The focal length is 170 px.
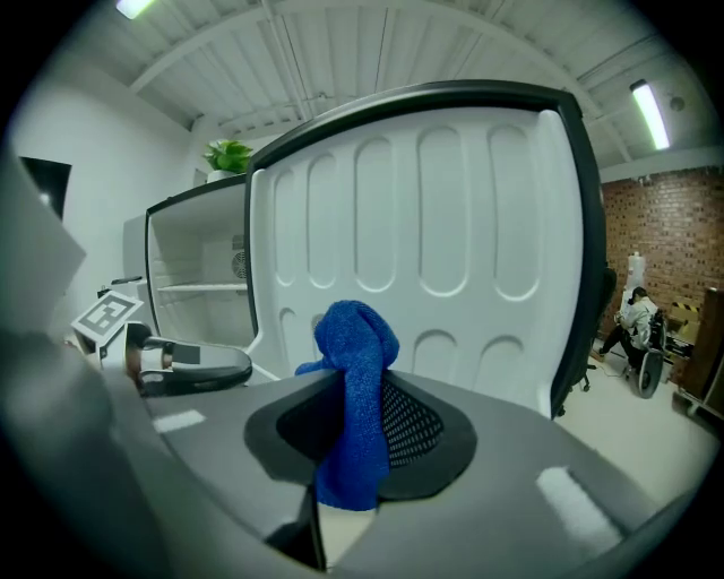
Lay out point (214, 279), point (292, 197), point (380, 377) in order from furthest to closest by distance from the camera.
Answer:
1. point (214, 279)
2. point (292, 197)
3. point (380, 377)

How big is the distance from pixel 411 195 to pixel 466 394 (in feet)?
0.46

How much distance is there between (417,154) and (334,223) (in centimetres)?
9.9

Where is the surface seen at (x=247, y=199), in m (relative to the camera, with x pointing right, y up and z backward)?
(-0.171, 0.124, -0.201)

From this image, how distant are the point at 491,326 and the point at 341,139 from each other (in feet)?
0.73

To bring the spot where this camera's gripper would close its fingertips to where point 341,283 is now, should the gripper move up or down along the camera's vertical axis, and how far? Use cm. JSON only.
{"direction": "up", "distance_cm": 5.6}

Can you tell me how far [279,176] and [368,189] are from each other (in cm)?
13.3

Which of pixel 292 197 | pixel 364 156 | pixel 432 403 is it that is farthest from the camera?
pixel 292 197

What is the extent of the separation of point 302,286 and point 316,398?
144 mm

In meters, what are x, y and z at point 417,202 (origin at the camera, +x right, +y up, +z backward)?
(0.042, 0.067, -0.128)

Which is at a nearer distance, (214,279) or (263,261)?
(263,261)

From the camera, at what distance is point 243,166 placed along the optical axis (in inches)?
14.35

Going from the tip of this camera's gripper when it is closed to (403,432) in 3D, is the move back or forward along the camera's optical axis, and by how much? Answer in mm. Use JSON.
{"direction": "back", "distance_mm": 36}

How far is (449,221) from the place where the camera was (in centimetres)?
12.0

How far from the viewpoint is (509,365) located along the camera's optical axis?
11.4 cm

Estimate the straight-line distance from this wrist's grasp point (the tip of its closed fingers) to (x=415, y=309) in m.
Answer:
0.07

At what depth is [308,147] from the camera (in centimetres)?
16.1

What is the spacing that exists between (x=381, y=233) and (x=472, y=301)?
0.305ft

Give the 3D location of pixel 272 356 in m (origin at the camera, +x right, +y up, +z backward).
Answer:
(-0.139, -0.104, -0.223)

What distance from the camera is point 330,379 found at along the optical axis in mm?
84

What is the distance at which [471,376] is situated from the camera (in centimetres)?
13.0

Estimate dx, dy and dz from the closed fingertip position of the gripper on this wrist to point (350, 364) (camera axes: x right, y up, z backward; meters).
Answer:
(-0.003, 0.007, 0.012)

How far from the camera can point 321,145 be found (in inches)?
6.06

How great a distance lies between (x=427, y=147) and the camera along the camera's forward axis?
0.12 metres

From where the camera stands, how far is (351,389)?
89mm

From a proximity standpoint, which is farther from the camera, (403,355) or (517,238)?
(403,355)

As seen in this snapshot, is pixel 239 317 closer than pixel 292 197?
No
